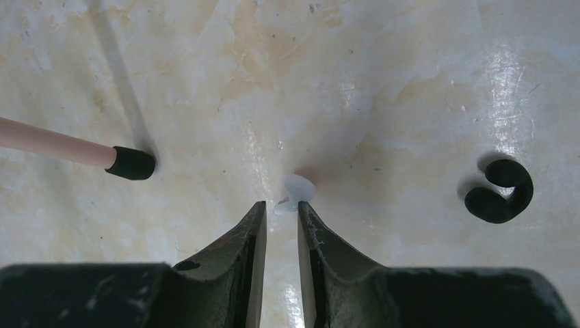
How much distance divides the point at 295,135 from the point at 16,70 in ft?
0.761

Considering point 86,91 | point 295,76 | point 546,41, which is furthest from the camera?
point 86,91

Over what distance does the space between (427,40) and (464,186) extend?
66mm

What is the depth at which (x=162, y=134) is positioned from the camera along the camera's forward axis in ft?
0.623

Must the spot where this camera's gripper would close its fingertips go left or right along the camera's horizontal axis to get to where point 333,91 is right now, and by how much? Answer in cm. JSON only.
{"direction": "right", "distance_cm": 2.5}

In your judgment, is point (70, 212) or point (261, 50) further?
point (70, 212)

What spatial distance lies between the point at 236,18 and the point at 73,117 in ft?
0.511

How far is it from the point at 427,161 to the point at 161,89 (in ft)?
0.507

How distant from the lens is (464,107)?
12.4cm

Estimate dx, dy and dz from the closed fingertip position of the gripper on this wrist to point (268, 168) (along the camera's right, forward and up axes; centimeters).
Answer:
(-0.8, 1.9, 1.9)

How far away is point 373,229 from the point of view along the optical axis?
0.155 metres

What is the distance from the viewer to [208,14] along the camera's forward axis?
0.153 metres

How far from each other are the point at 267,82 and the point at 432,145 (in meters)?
0.086

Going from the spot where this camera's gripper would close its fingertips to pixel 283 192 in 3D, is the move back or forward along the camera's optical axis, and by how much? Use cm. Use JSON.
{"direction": "forward", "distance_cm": 2.0}

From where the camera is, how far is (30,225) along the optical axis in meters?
0.289

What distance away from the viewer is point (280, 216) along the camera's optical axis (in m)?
0.175

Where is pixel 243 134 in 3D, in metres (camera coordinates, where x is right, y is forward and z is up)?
(-0.026, 0.167, 0.018)

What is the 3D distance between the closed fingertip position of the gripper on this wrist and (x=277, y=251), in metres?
0.048

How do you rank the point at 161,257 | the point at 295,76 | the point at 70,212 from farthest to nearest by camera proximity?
the point at 70,212 → the point at 161,257 → the point at 295,76

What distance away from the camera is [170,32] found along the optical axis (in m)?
0.165

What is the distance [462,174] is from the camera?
132 mm

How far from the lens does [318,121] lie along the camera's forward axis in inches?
5.87

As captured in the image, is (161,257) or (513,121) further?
(161,257)

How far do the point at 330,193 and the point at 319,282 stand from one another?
0.284 feet

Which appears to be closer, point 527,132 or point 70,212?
point 527,132

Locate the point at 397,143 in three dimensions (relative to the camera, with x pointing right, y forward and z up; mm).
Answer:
(50, 138, 10)

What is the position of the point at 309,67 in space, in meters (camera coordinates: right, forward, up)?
(0.009, 0.143, 0.048)
